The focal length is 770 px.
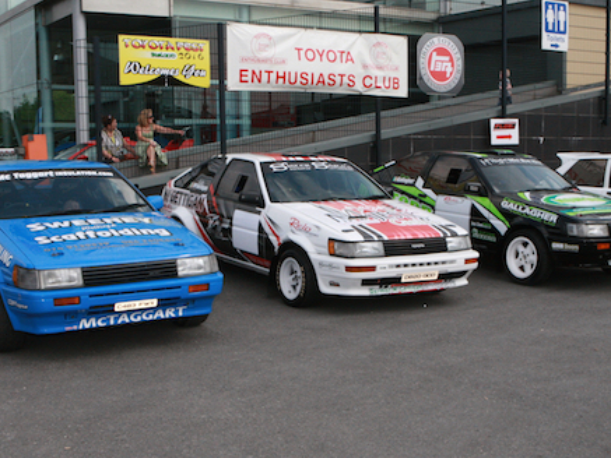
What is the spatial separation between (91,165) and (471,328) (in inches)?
156

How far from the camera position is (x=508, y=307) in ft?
25.4

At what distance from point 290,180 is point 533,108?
10.2 m

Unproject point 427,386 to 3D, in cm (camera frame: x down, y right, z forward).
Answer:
(107, 83, 521)

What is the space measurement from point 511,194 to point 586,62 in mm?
11379

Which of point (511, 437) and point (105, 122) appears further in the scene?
point (105, 122)

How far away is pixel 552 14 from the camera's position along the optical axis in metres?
16.7

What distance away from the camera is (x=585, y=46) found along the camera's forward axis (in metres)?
19.4

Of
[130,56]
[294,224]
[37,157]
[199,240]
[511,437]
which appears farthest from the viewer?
[37,157]

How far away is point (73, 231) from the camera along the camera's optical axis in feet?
21.0

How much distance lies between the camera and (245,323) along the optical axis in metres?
7.06

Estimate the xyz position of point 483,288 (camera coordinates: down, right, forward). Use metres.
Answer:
(0.68, 2.04, 8.79)

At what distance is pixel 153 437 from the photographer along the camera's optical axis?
4.30 meters

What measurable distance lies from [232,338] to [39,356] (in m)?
1.54

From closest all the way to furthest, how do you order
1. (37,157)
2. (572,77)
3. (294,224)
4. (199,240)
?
(199,240), (294,224), (37,157), (572,77)

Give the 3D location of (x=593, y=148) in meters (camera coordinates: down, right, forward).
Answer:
(-1.93, 6.90, 18.32)

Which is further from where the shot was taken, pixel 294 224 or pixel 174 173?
pixel 174 173

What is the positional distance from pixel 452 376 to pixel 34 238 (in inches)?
135

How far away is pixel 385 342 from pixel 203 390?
6.01 ft

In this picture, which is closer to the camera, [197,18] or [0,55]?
[197,18]

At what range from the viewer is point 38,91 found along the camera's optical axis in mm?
21320

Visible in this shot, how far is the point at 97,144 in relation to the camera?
12.9m

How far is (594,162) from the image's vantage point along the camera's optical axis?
11.3m
